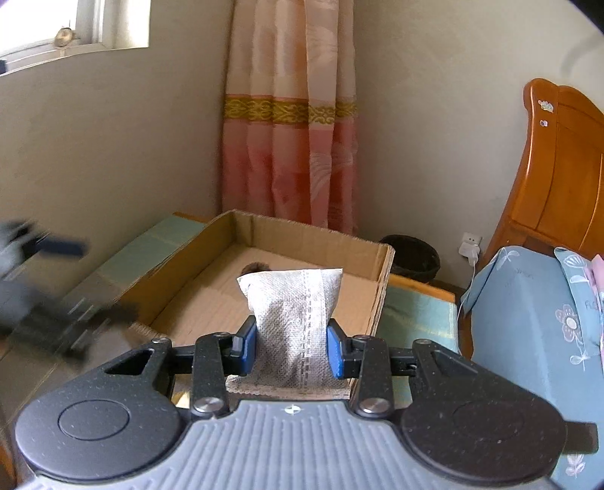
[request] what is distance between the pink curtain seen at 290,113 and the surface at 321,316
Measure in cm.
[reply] About 61.6 cm, straight-line.
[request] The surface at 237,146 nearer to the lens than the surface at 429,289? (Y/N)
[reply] N.
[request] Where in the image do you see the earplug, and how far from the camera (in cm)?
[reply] I can't find the earplug in this picture.
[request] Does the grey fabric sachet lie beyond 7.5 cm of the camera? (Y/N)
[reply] Y.
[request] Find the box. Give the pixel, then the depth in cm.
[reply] 381,285, 30.6 cm
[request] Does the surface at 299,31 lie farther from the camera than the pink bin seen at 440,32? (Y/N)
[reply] This photo doesn't show any pink bin.
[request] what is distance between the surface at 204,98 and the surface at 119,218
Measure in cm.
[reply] Best guess: 35.6 cm.
